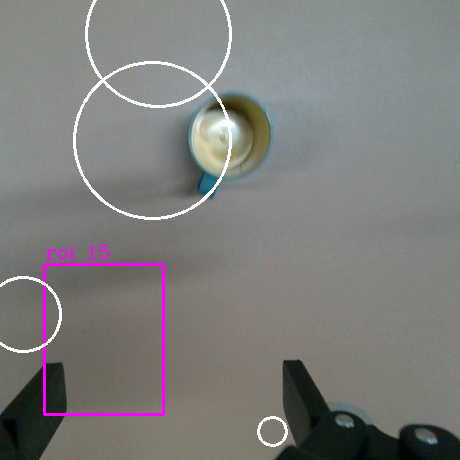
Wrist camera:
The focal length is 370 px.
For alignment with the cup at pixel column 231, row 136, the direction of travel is right.
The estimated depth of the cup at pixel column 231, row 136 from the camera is 17.6 inches.
